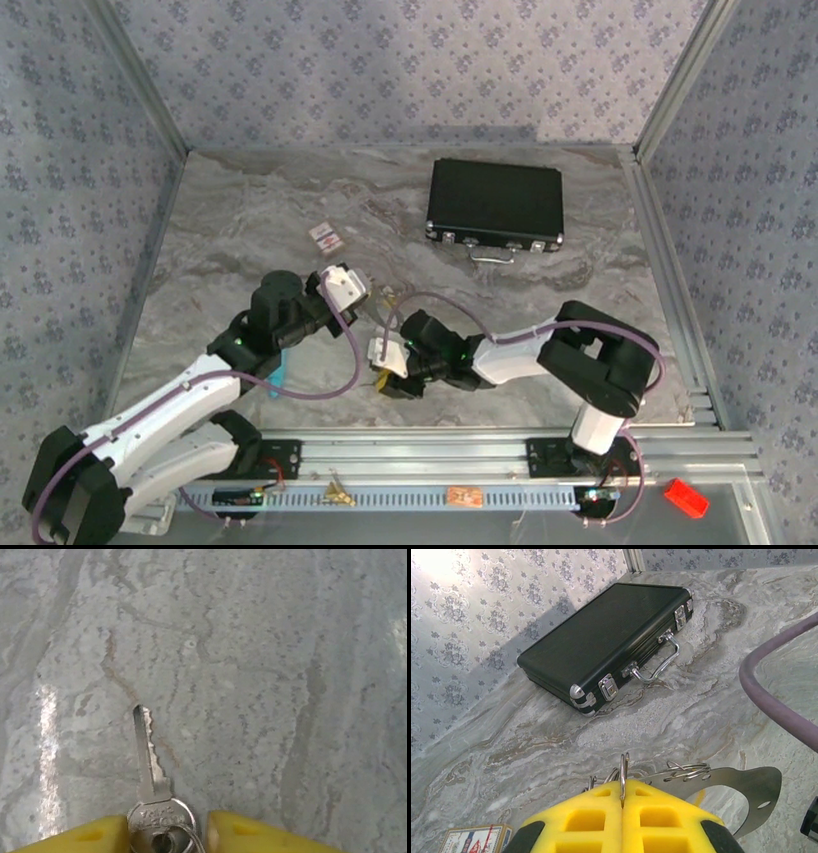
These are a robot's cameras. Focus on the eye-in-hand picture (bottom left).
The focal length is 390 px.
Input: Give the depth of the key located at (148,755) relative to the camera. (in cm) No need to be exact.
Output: Approx. 11 centimeters
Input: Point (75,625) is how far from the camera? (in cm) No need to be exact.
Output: Approx. 12 centimeters
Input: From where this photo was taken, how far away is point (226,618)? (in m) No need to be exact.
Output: Approx. 0.12 meters
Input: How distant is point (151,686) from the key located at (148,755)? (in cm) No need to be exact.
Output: Approx. 2 centimeters
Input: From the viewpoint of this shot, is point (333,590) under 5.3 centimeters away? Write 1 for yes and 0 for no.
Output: 0
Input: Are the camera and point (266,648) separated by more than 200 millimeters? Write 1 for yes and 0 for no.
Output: 0
